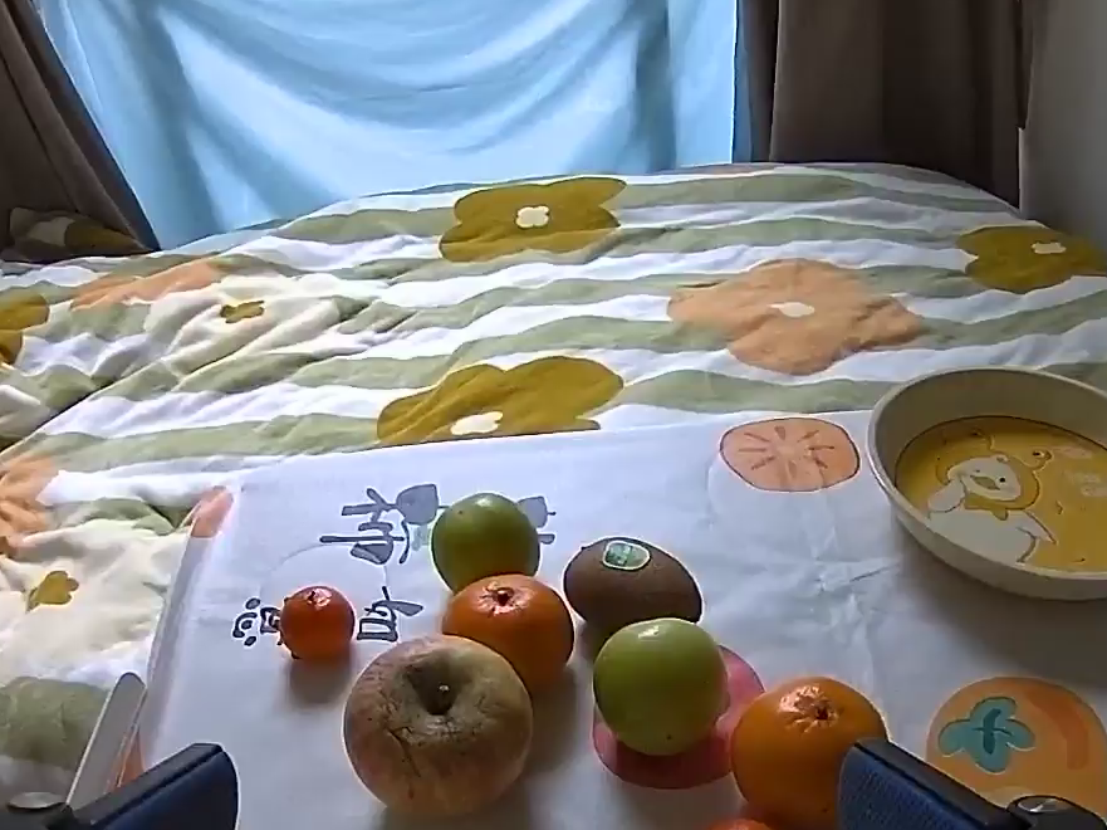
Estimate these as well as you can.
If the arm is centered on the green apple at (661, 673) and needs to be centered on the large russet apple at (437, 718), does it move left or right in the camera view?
left

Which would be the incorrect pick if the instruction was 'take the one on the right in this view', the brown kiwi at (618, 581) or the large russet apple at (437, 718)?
the large russet apple

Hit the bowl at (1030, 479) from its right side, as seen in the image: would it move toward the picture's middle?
yes

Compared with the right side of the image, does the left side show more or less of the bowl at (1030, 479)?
less

